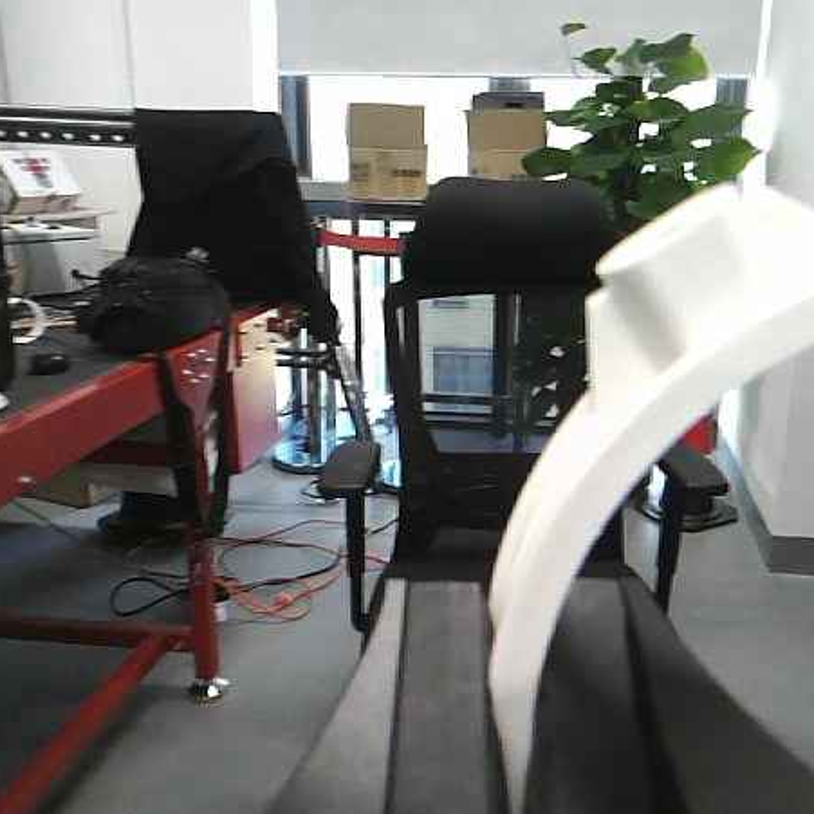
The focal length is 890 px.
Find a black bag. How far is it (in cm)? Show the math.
Location: (150, 298)
Edge pixels: (77, 319), (222, 288)
Span in pixels = √((222 - 77)² + (319 - 288)²) = 148 px
Real span ≈ 27.5 cm
Depth = focal length · real span / span in pixels = 890 · 27.5 / 148 = 165.4 cm
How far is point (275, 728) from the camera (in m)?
1.799
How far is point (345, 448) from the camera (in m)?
1.495
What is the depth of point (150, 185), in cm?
191.4
